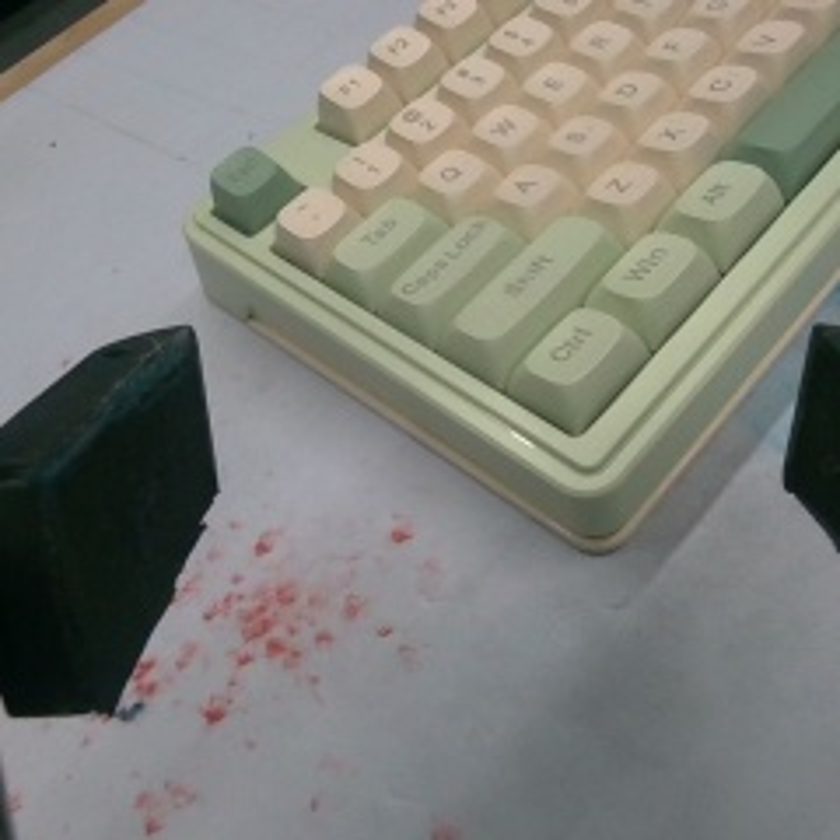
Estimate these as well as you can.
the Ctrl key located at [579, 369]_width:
22 mm.
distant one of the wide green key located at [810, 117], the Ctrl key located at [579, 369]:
The wide green key.
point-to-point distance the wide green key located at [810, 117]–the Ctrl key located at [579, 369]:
79 mm.
